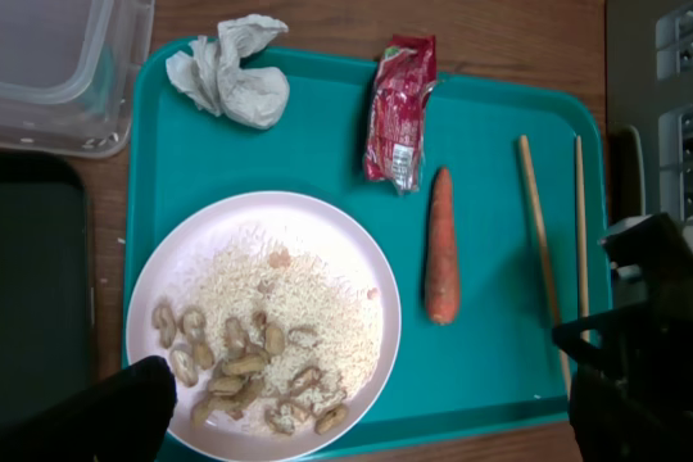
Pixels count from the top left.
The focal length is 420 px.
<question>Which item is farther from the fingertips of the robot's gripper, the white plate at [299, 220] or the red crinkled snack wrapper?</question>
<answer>red crinkled snack wrapper</answer>
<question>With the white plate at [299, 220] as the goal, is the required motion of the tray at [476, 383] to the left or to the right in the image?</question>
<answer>left</answer>
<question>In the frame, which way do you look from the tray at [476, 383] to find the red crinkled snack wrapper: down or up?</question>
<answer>up</answer>
